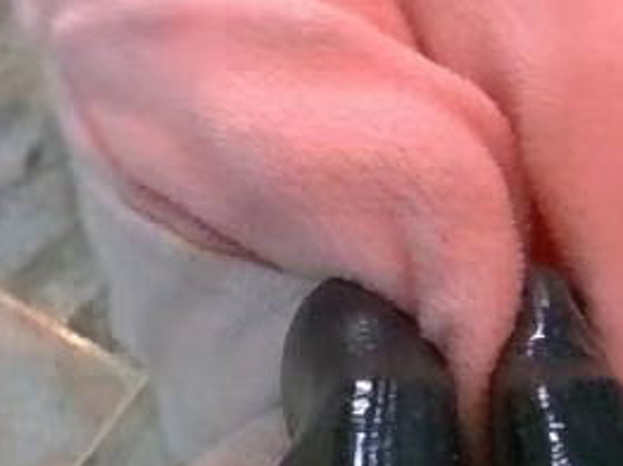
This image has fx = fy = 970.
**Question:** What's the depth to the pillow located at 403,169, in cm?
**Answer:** Approximately 8.9 cm.

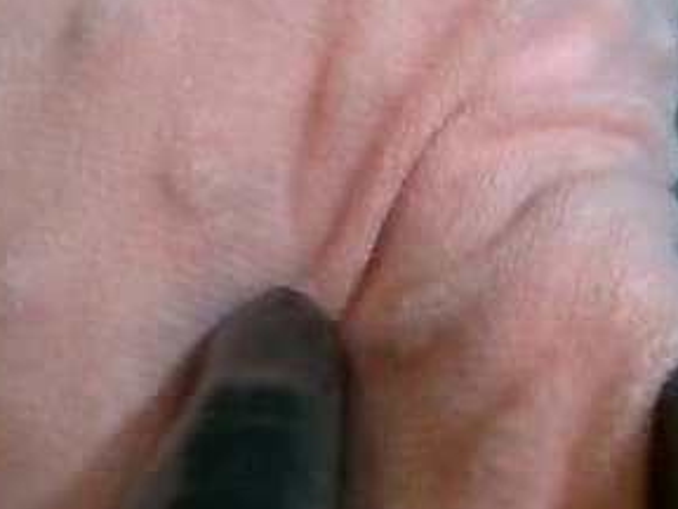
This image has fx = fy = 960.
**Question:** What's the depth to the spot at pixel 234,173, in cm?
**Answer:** Approximately 10.1 cm.

